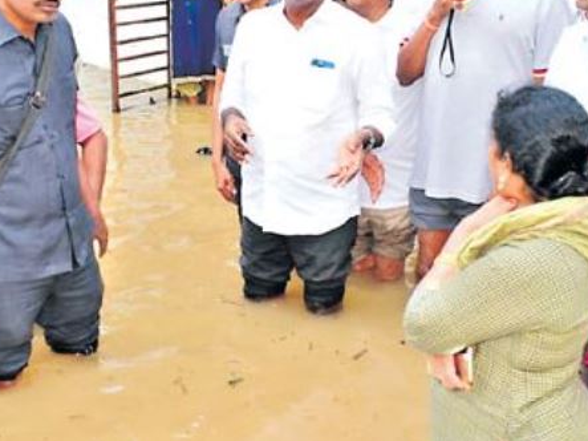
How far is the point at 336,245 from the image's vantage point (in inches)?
166

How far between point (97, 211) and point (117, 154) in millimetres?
3395

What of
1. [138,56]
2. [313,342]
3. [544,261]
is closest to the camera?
[544,261]

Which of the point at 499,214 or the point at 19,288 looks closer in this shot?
the point at 499,214

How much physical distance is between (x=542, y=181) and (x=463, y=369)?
485 mm

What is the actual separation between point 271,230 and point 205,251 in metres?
1.14

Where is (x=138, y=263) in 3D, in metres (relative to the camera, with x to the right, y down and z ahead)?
(-0.84, 0.23, 5.05)

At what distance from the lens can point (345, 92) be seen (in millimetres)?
4016

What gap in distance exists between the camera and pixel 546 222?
204cm

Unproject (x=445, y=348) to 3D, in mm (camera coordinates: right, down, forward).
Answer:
(351, 297, 2139)

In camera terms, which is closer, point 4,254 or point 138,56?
point 4,254

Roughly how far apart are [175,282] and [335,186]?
121 cm

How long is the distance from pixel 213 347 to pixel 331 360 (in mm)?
525

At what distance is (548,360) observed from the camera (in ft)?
6.98

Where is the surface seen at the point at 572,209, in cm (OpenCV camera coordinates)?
(62, -3, 204)

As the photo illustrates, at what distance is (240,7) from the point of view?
5.29 meters

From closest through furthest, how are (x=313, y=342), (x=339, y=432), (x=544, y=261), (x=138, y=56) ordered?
(x=544, y=261), (x=339, y=432), (x=313, y=342), (x=138, y=56)

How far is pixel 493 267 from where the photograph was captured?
2.03m

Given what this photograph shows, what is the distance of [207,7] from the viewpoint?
28.9ft

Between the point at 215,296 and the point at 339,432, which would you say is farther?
the point at 215,296

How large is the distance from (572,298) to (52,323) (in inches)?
95.2

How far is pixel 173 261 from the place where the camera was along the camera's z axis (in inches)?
200

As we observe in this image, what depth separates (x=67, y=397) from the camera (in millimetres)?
3642
